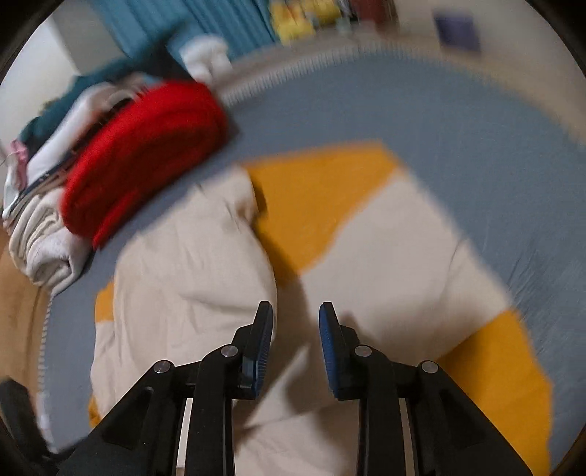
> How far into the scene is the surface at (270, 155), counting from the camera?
Somewhere near 38.0 centimetres.
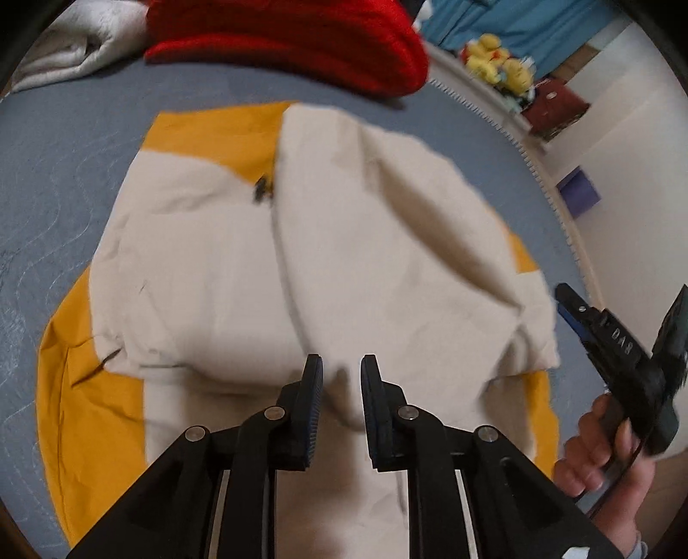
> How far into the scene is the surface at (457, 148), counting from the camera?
Somewhere near 53.8 centimetres.
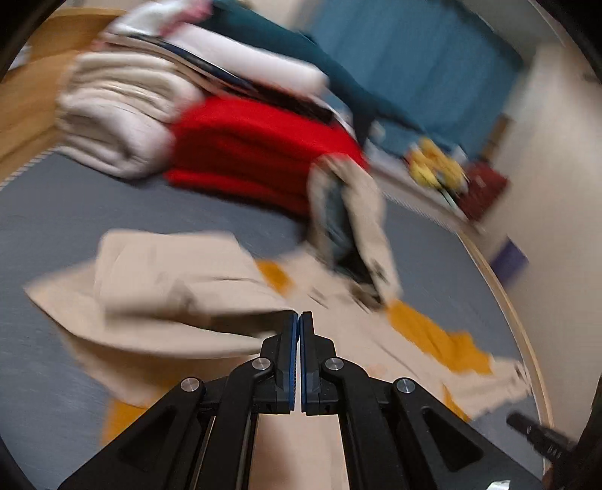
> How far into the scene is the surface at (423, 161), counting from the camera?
Somewhere near 106.6 centimetres.
